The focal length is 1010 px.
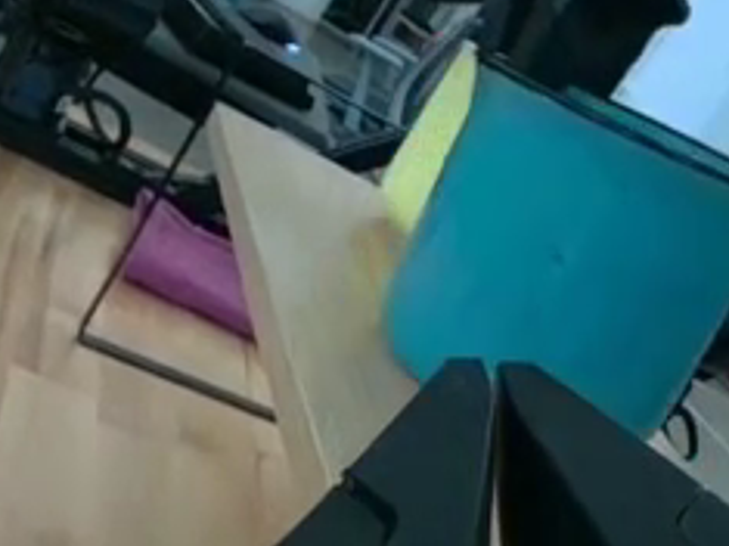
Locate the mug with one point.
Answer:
[566,265]

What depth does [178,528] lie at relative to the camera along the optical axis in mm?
440

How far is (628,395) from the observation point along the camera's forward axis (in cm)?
31.2

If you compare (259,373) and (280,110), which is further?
(280,110)

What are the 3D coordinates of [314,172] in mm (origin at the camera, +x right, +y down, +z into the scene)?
(-23, -48, 474)

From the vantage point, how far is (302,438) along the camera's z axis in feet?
0.800

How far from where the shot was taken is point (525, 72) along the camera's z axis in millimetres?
334

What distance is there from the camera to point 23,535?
383 millimetres

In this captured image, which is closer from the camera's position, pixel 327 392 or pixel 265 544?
pixel 327 392

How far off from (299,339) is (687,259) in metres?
0.118

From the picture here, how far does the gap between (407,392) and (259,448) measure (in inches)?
10.02

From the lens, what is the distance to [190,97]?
940mm

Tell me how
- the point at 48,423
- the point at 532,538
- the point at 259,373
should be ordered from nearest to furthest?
1. the point at 532,538
2. the point at 48,423
3. the point at 259,373

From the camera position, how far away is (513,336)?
0.311m

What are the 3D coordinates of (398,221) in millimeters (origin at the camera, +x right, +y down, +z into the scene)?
(16, -24, 473)

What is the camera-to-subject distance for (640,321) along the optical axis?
0.303 metres

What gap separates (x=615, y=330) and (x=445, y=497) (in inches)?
9.48

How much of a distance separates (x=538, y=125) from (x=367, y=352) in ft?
0.284
